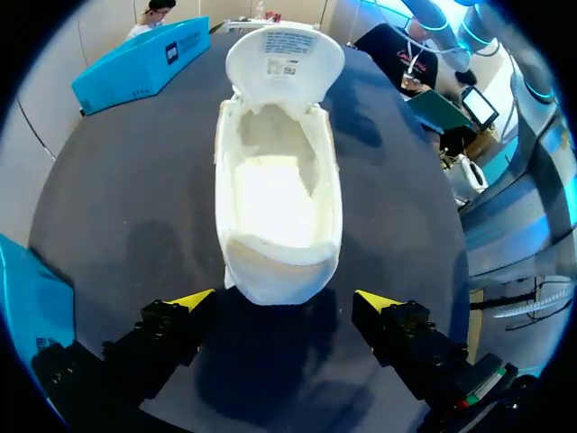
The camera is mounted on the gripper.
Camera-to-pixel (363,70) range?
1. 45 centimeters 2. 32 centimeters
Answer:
1
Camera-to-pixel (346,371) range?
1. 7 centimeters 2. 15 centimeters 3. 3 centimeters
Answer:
2
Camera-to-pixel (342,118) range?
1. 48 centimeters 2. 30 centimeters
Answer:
2
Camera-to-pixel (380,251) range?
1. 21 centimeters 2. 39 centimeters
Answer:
1
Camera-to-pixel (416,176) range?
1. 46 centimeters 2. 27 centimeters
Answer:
2
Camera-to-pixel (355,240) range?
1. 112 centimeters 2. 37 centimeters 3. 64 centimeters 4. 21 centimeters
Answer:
4
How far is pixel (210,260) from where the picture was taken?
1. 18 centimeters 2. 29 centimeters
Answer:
1
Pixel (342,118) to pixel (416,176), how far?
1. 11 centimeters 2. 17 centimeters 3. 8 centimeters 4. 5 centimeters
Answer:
2
